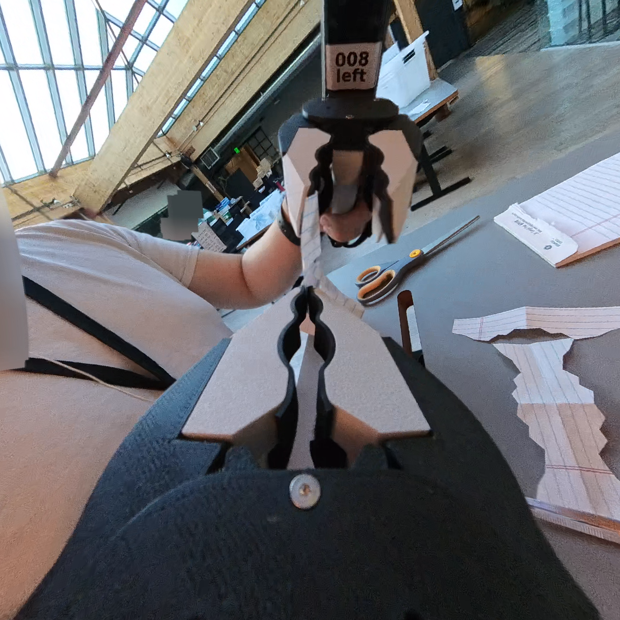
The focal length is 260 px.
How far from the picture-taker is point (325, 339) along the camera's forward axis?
3.98 inches

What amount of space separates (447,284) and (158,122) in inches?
249.68

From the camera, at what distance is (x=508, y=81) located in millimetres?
3624

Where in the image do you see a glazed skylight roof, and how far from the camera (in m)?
[50, 84], 4.880 m

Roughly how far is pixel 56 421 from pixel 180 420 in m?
0.225

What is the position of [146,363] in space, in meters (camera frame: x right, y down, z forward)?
(-0.170, 0.056, 0.271)

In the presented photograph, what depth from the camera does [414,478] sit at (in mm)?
52

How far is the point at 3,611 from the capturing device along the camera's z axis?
157mm

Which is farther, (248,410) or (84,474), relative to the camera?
(84,474)

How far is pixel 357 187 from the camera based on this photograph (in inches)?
8.61

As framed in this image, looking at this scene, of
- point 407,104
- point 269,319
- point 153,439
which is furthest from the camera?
point 407,104

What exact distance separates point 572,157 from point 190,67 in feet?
19.174

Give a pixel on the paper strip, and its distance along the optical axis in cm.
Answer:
(310, 248), 13.5 cm

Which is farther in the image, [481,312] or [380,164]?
[481,312]

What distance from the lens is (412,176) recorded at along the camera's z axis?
14.9 centimetres

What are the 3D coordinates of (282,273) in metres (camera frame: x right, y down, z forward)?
(-0.040, -0.053, 0.379)

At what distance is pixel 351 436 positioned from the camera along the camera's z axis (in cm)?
6.9

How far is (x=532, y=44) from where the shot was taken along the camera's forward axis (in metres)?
4.053

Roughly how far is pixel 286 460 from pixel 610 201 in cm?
43.6
